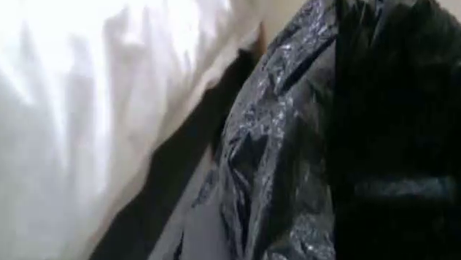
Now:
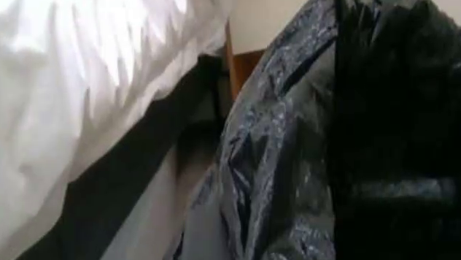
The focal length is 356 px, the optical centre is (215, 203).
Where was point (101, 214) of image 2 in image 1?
[167, 187]
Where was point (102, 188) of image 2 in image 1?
[167, 165]
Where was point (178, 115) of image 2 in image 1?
[219, 104]
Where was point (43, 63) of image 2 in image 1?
[143, 54]
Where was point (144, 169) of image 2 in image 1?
[196, 151]
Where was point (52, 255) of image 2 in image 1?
[136, 217]
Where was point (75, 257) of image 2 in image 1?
[150, 221]
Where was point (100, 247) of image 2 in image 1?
[166, 215]
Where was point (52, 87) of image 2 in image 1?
[147, 74]
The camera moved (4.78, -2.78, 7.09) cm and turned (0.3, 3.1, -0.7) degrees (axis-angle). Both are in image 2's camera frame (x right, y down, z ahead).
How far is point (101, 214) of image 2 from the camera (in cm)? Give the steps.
Match in image 1: (167, 187)
Lens distortion: small
Without the rotation = (167, 187) rotated by (-0.3, -3.1, 0.7) degrees = (147, 188)
Shift in x = 147 - 101 = 46 px
Pixels from centre = 147 - 215 = -68 px
Depth = (focal length · move right - pixels from centre · move ahead) / shift = (356 · 4.78 - (-68) · 7.09) / 46 = (1701.68 - (-482.12)) / 46 = 2183.8 / 46 = 47.5 cm
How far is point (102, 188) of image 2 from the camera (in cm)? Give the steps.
Match in image 1: (167, 165)
Lens distortion: small, but non-square pixels can throw off triangulation
Depth by eye ≈ 47.5 cm
